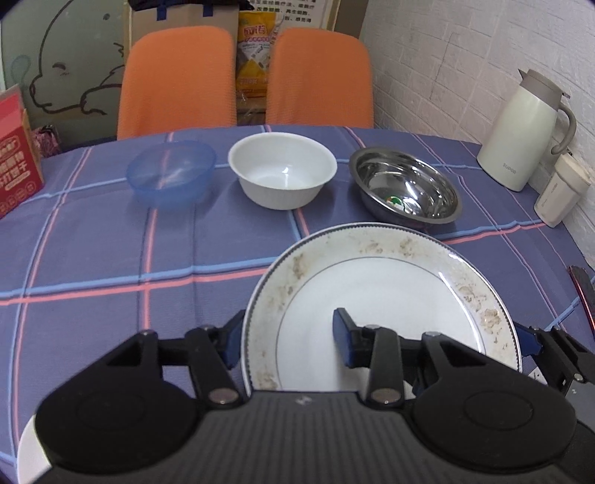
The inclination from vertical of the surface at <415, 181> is 54 degrees.
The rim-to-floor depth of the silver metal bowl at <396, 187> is 1.3 inches.
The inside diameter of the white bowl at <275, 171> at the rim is 4.1 inches.
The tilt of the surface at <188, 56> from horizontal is 69 degrees.
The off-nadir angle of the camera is 42 degrees.
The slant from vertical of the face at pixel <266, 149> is 31 degrees.
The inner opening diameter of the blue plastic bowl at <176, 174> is 3.6 inches.
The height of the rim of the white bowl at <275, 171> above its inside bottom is 1.7 inches.
